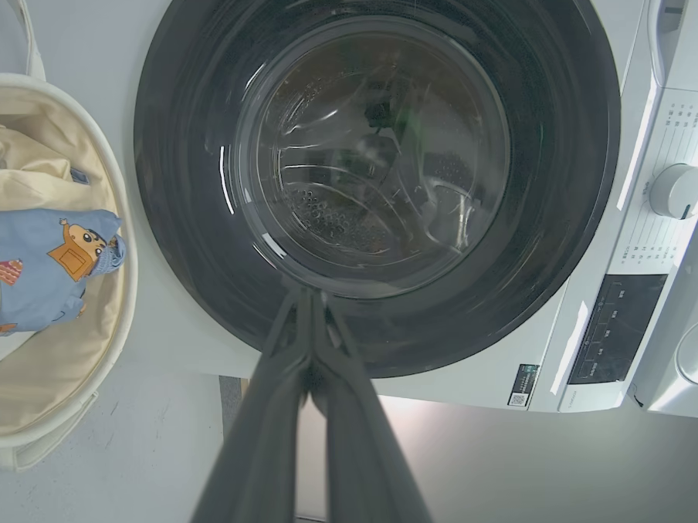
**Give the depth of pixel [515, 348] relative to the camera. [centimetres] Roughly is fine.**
48 centimeters

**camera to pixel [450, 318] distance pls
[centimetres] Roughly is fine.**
45 centimeters

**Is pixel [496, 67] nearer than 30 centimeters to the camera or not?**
no

